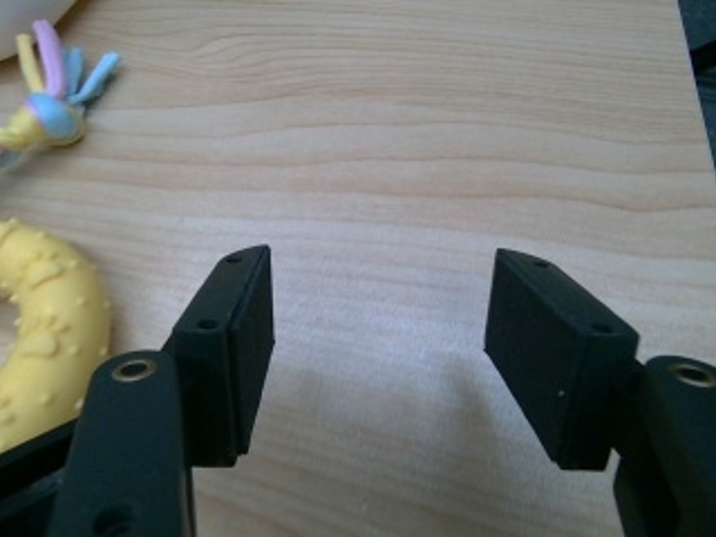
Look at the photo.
Query: So how far is the spot at pixel x=647, y=133 from the spot at pixel x=267, y=39, in cm? Round it. Just the number.
Result: 14
Query: How far from the camera would you say the spot at pixel x=647, y=133 is, in cm? Round it. Just the number.
Result: 16
Query: How far from the spot at pixel x=526, y=182 is the spot at pixel x=258, y=479, in cm? Round it. Just the number.
Result: 11
